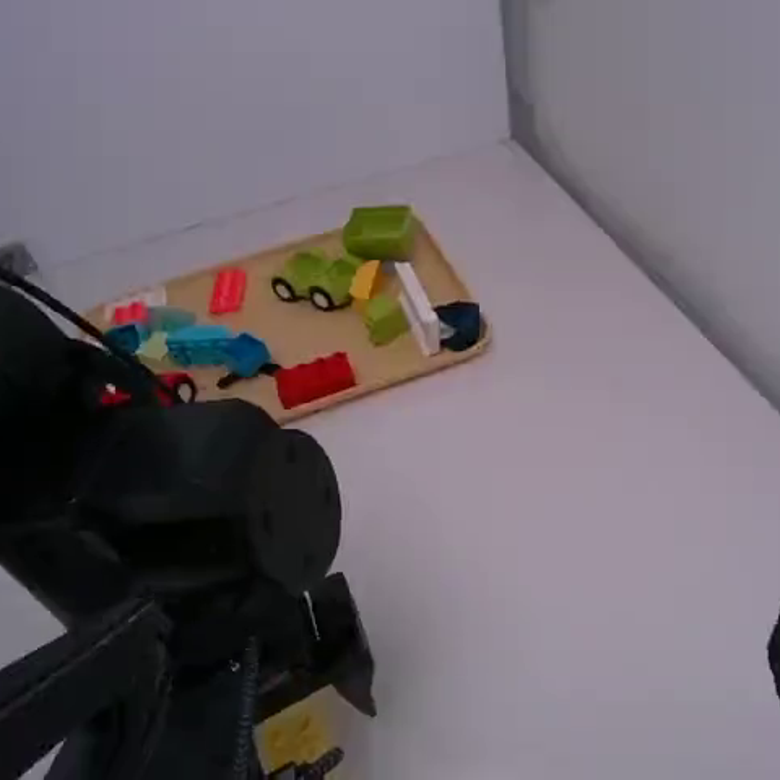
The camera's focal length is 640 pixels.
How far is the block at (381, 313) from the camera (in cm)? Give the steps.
True size ≈ 4.1 cm
Edges: (374, 298), (394, 339)
Size in the image = √((394 - 374)² + (339 - 298)²) = 46 px
Depth = focal length · true size / size in the image = 640 · 4.1 / 46 = 57.0 cm
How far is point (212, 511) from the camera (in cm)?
19.7
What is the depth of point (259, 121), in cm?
75.4
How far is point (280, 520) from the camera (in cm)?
21.5
